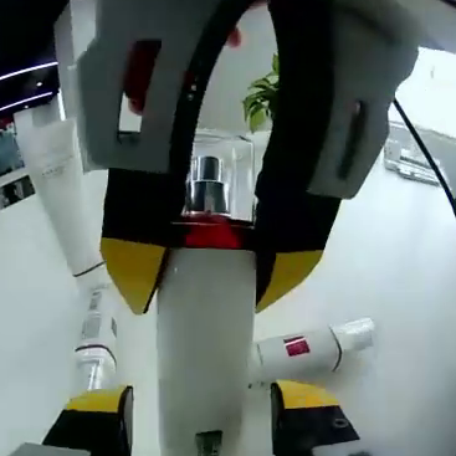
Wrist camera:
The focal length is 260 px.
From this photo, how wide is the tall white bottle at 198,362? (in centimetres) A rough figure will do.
About 4 cm.
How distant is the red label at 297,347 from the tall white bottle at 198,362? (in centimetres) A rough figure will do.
About 9 cm.
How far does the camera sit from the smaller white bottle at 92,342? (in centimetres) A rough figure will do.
About 18 cm.
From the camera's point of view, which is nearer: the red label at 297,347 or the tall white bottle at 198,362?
The tall white bottle.
